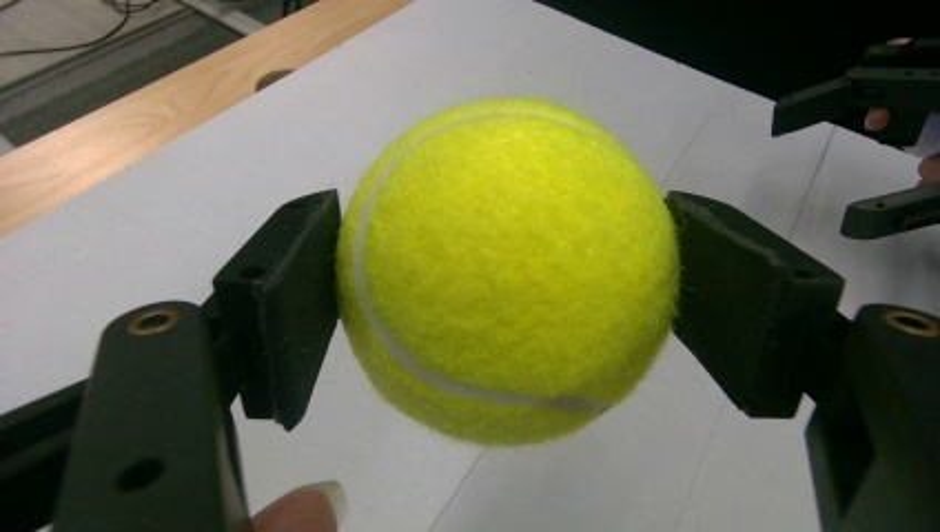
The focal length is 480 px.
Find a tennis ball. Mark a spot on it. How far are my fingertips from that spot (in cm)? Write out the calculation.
Where the fingertips would meet: pixel (491, 245), depth ≈ 10.8 cm
Tennis ball: pixel (506, 256), depth ≈ 8.2 cm
Ahead = object depth - fingertip depth = 8.2 - 10.8 = -2.6 cm
Right of the fingertips ≈ 0.1 cm
Down from the fingertips ≈ 0.3 cm
Straight-line distance = √(ahead² + right² + down²) = √((-2.6)² + 0.1² + 0.3²) = 2.6 cm
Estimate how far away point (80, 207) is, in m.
0.30
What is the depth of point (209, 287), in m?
0.27
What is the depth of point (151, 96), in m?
0.40
